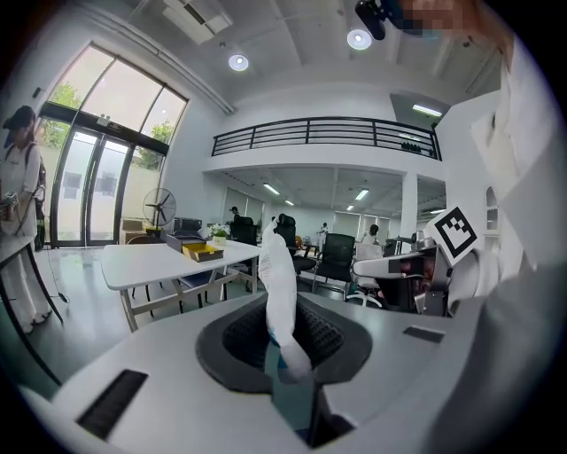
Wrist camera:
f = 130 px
Please determine whether point 275,121 is closer to the camera than point 335,244. Return a boolean.
Answer:
False
From the camera's point of view, is point 342,200 or point 376,302 farther away?
Answer:
Point 342,200.
Which one's nearer, point 282,183 or point 238,229?
Answer:
Point 238,229.
Report the point-to-point distance between point 342,200 and point 282,183.
Answer:
274 centimeters.
What's the depth to point 385,120?
Answer:
209 centimeters.
For the log: distance between point 335,244 and point 275,121?
Answer:
354 centimeters.
